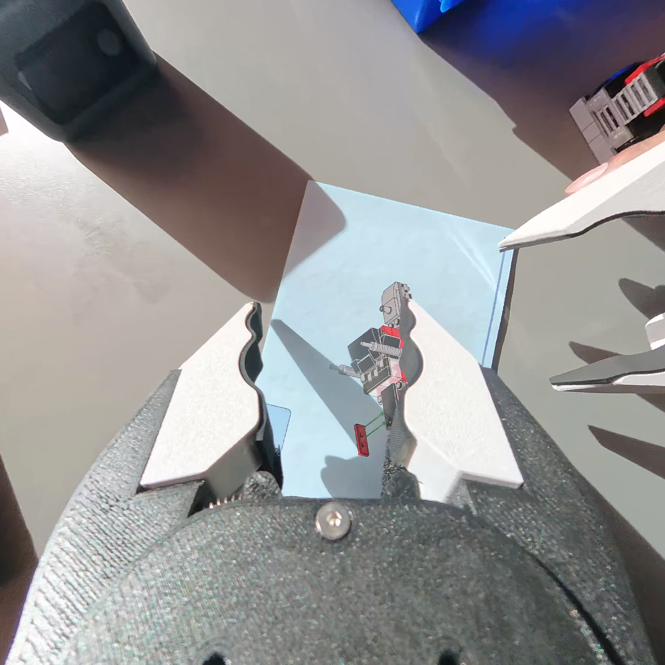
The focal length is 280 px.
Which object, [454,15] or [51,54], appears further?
[454,15]

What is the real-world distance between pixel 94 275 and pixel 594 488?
302 millimetres

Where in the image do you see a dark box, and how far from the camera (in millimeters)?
(77, 61), 136 millimeters

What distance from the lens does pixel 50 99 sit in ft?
0.458

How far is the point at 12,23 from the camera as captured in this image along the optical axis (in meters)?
0.115

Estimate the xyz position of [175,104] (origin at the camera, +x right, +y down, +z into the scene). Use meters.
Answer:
(-0.094, -0.136, 0.166)

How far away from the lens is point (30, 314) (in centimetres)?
15.5

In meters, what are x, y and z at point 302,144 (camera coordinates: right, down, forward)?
(-0.018, -0.112, 0.166)

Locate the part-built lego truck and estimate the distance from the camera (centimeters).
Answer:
(626, 104), 14.6 centimeters

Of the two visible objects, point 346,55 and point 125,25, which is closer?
point 125,25

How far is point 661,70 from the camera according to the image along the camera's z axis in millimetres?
134

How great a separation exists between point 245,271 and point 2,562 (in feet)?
0.646

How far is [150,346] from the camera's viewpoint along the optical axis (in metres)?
0.155

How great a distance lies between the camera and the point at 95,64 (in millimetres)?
141

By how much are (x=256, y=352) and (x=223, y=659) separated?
0.079m

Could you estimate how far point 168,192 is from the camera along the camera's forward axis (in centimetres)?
16.2

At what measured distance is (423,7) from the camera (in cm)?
15.6

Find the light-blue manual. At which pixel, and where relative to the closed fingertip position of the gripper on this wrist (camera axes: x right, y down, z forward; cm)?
[388,273], offset (3.2, -1.8, 0.8)

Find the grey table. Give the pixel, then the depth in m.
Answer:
[108, 269], 0.158 m

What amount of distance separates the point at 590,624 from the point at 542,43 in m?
0.273
